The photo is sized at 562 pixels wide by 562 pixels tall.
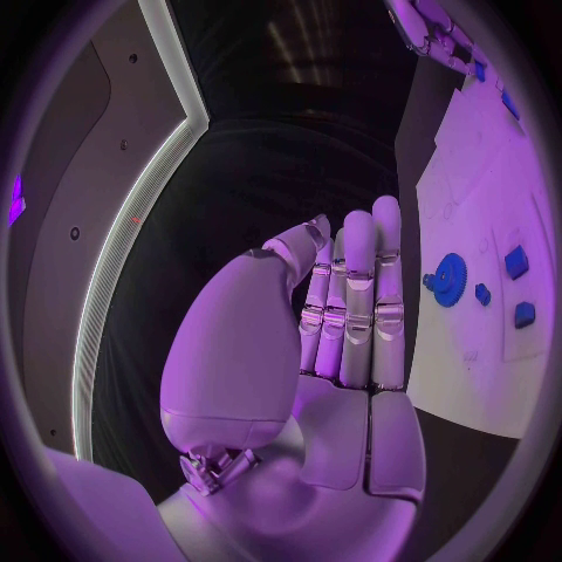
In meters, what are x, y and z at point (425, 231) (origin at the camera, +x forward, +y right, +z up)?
(0.245, 0.290, 0.084)

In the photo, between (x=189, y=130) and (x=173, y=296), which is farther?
(x=189, y=130)

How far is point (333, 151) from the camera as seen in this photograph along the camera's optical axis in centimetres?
75.9

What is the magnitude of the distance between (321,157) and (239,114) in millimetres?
795

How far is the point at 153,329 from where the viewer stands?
662 mm

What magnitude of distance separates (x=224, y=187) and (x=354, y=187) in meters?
0.689

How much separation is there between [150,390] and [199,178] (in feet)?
3.412

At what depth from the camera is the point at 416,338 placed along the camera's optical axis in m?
0.225

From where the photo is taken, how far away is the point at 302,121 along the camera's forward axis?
862 mm

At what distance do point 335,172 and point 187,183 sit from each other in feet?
3.033

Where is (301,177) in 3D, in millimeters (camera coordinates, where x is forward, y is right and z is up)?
(742, 90, 424)

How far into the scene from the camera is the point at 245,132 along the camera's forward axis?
91.9cm

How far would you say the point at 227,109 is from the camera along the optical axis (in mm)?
958

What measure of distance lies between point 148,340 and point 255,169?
37.52 inches

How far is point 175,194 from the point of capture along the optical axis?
0.882 metres

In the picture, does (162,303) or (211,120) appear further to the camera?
(211,120)

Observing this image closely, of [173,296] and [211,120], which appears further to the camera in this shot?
[211,120]

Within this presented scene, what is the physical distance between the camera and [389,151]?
28.36 inches

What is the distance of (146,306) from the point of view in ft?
2.296

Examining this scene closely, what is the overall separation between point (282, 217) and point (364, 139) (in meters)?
0.682

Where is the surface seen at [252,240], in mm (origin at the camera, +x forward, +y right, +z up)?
(697, -139, 149)
